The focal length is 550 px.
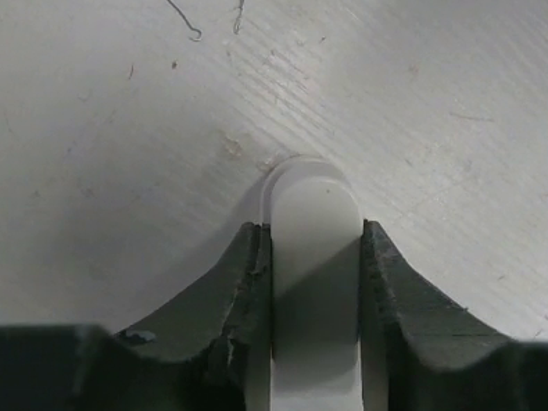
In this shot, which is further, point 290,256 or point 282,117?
point 282,117

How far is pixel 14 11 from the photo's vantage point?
149 mm

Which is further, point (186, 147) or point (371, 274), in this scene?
point (186, 147)

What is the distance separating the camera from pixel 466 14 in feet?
0.540

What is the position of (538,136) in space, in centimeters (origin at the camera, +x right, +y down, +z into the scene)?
(8.8, -2.3, 17.3)

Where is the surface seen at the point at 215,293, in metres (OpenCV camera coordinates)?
(-0.010, 0.015, 0.096)

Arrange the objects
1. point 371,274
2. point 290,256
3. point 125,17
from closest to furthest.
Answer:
point 371,274 < point 290,256 < point 125,17

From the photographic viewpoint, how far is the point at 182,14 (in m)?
0.154

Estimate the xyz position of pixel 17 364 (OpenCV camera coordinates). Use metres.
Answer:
(-0.016, 0.010, 0.035)

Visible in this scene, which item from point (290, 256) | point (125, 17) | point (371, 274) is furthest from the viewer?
point (125, 17)

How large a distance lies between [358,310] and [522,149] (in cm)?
8.5

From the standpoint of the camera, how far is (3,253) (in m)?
0.157

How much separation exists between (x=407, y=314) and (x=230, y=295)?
3.0 cm

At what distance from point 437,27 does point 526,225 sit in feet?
0.237

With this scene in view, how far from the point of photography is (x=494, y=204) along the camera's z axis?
0.174 m

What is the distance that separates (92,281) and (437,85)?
119 mm

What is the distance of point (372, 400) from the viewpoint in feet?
0.336

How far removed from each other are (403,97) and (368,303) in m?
0.080

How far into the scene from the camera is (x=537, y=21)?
0.168 m

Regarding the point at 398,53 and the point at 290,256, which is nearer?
the point at 290,256

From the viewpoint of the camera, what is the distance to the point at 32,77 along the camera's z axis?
15.2cm

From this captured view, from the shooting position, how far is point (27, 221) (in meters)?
0.157

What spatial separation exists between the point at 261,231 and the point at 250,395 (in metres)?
0.050
